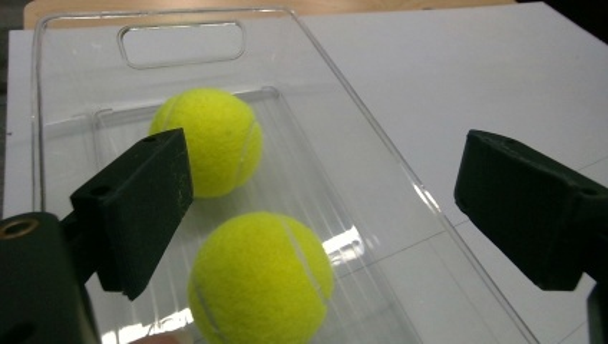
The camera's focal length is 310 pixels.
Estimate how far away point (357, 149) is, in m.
0.22
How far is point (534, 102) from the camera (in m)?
0.37
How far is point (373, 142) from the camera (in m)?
0.18
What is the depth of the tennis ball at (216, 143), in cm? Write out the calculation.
Actual span ~ 6.3 cm
Edge pixels: (181, 93), (244, 182)
Apparent span = sqrt((244 - 181)**2 + (182 - 93)**2) = 109 px
Depth = focal length * actual span / apparent span = 310 * 6.3 / 109 = 17.9 cm
